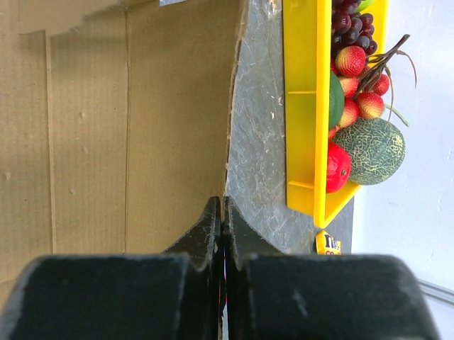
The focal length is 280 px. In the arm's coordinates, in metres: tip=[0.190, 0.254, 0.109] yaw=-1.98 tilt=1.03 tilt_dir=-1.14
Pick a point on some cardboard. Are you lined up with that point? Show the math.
Cardboard: at (117, 102)
Where the gripper would land if lowered straight down: (121, 177)
Error right in the image ≈ 0.000 m
Error up in the image ≈ 0.058 m
Image right, in the arm's axes = (cos(yaw), sin(yaw)) = (cos(-1.98), sin(-1.98)) = (-0.398, -0.917)
Image up, in the arm's axes = (-sin(yaw), cos(yaw)) = (0.917, -0.398)
Move = error right × image right + error up × image up = 0.000 × (-0.398, -0.917) + 0.058 × (0.917, -0.398) = (0.053, -0.023) m
New position = tip + move = (0.190, 0.254) + (0.053, -0.023) = (0.243, 0.231) m
Distance to move = √(0.053² + (-0.023)²) = 0.058 m
Lined up (within 0.02 m)? 0.058 ≥ 0.02, so no
